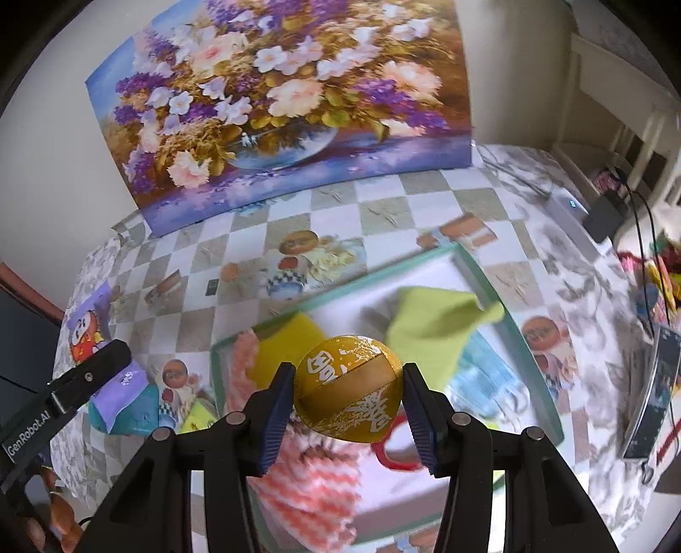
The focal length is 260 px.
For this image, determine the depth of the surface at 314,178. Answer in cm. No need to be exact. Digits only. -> 36
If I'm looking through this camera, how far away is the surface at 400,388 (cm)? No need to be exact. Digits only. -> 11
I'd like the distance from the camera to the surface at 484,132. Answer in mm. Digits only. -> 355
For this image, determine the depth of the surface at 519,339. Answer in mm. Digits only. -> 200
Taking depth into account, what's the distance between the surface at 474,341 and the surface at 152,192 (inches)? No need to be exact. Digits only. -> 21
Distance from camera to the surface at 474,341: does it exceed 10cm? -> yep
